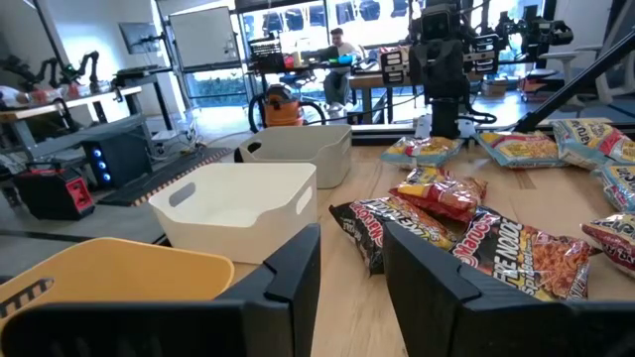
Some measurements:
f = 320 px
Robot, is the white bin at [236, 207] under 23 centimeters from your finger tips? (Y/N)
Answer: N
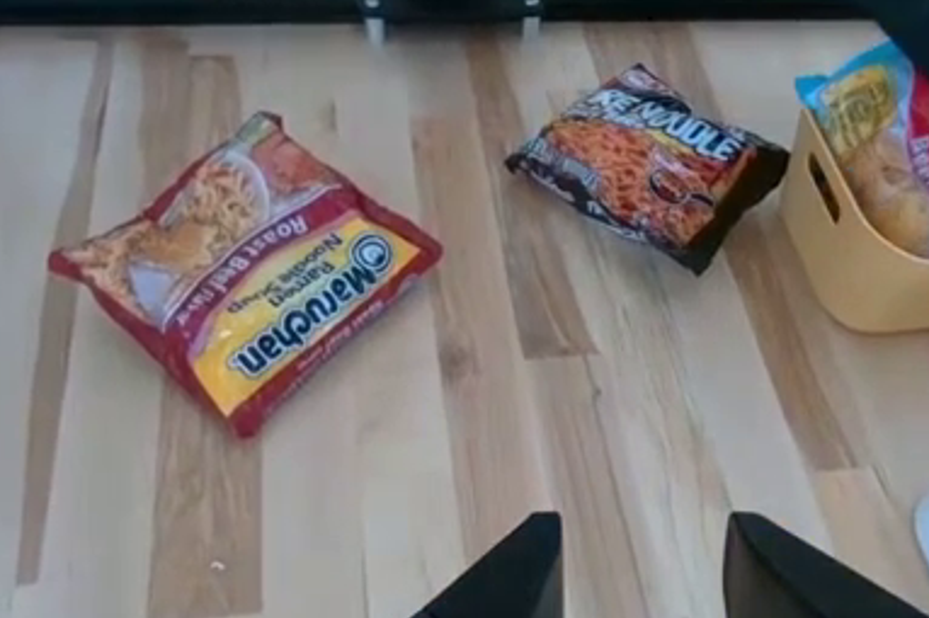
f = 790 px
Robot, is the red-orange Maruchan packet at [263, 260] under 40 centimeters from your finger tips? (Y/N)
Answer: Y
